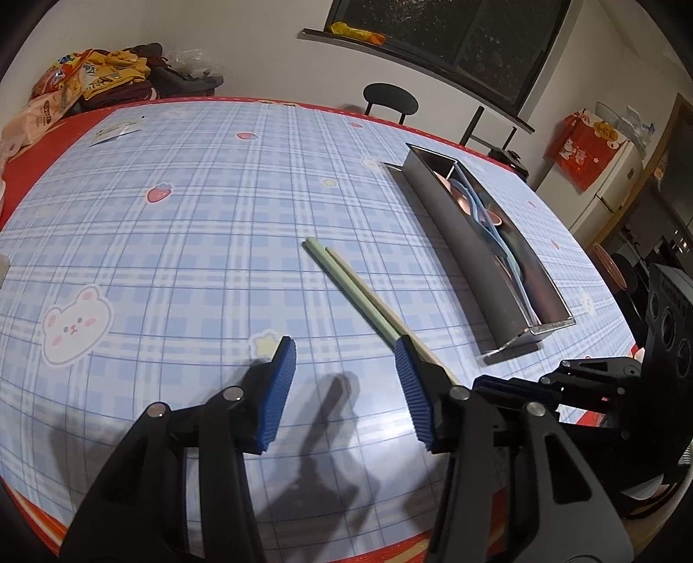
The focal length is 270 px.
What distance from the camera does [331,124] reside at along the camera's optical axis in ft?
1.327

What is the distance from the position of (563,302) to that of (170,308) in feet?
1.061

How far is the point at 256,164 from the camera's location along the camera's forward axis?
0.844 feet

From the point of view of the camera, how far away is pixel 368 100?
97.1cm

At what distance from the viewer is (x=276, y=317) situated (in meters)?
0.154

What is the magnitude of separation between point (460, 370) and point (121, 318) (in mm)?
224

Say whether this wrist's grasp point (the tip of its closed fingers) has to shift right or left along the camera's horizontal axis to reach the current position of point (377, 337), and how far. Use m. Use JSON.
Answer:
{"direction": "right", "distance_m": 0.019}

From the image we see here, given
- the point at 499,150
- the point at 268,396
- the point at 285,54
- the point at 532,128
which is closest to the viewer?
the point at 268,396

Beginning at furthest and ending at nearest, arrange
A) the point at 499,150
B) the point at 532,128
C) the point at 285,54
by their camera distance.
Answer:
the point at 532,128 > the point at 499,150 > the point at 285,54

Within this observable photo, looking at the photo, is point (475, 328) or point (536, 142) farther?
point (536, 142)

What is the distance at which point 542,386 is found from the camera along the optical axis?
120mm

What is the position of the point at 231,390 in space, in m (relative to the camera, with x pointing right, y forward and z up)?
(-0.039, 0.078, -0.038)

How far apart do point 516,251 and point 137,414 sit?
354 millimetres

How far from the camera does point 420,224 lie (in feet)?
0.876

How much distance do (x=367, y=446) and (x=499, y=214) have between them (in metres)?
0.287

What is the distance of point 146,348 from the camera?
0.114m

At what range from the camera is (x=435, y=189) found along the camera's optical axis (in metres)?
0.271

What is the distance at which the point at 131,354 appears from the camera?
0.107m

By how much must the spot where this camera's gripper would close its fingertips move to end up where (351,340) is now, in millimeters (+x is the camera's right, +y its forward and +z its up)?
(3, 29, -3)

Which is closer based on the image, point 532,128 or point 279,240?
point 279,240

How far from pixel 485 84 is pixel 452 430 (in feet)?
6.141

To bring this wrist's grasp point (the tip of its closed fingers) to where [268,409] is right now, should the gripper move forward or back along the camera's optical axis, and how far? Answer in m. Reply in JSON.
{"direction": "back", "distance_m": 0.056}

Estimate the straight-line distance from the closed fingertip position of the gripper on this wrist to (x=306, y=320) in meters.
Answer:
0.039

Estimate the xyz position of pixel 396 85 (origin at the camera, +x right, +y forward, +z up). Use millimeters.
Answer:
(247, 1043, 944)

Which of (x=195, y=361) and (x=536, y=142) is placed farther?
(x=536, y=142)

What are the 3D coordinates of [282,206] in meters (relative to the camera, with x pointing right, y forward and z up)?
(-0.056, 0.221, 0.062)

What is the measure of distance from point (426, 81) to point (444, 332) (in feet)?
4.539
